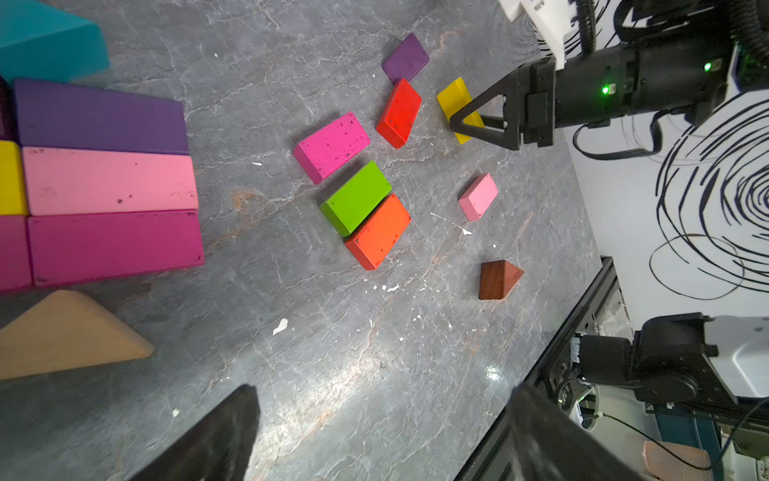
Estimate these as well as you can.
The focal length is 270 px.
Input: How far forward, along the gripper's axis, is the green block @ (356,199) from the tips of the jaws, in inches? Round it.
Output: 6 inches
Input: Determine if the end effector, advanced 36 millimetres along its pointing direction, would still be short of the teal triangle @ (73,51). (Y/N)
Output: Y
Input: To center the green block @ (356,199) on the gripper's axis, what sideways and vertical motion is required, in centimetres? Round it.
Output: left by 2 centimetres; up by 2 centimetres
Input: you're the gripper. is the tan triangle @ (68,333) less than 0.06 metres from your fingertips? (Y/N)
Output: N
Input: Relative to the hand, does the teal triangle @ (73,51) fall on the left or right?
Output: left
